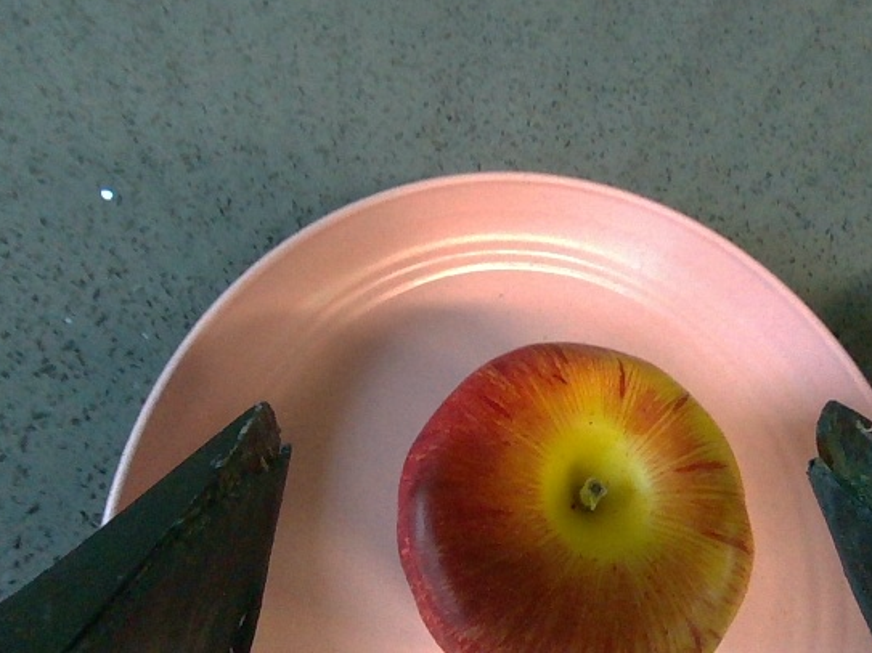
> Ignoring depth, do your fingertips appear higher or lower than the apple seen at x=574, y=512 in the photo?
In the photo, the fingertips appear higher than the apple seen at x=574, y=512.
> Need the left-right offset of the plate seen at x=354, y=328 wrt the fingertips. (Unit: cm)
Estimate: 4.5 cm left.
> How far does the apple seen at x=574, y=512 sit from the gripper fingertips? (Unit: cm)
The apple seen at x=574, y=512 is 2.4 cm away.
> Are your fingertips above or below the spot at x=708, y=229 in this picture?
In the picture, the fingertips are below the spot at x=708, y=229.
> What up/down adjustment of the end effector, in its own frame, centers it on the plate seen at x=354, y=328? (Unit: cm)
It's 3.5 cm down in the gripper's frame.
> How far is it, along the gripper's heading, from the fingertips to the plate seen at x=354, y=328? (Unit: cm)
Around 7.5 cm to go.
